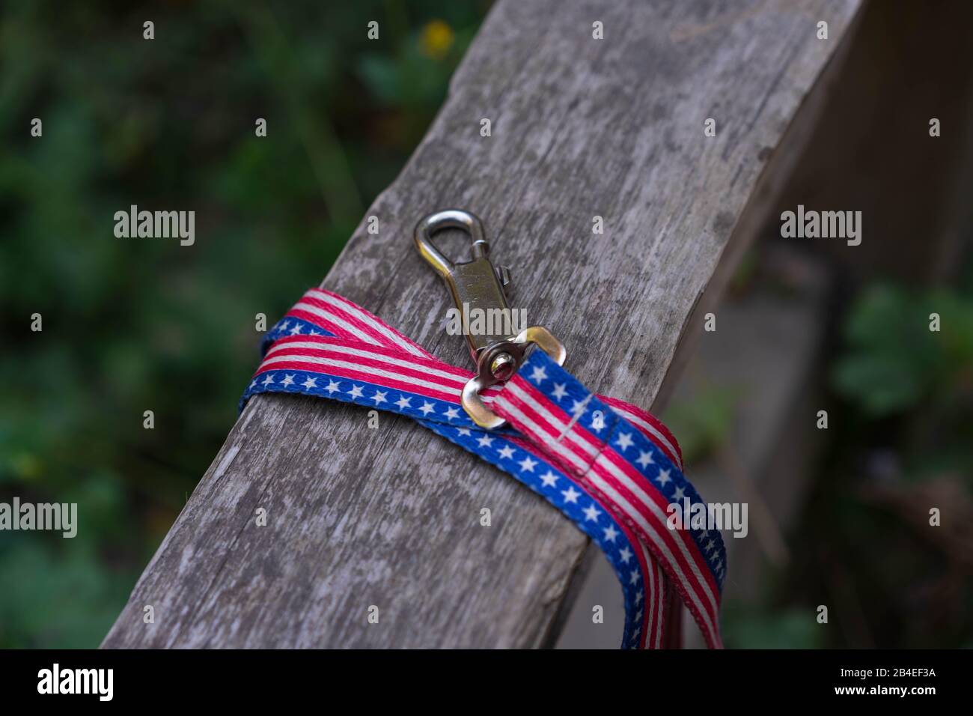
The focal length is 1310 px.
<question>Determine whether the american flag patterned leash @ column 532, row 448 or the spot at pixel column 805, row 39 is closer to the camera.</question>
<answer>the american flag patterned leash @ column 532, row 448</answer>
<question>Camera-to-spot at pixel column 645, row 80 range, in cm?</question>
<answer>about 42.8 centimetres</answer>
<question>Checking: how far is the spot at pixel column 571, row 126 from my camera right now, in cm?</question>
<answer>about 41.6 centimetres</answer>
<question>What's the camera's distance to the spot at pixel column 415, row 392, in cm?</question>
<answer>about 35.7 centimetres</answer>
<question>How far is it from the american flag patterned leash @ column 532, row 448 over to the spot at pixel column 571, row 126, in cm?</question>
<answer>about 11.9 centimetres</answer>
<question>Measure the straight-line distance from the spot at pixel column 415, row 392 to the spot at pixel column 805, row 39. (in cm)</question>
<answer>about 18.8 centimetres</answer>
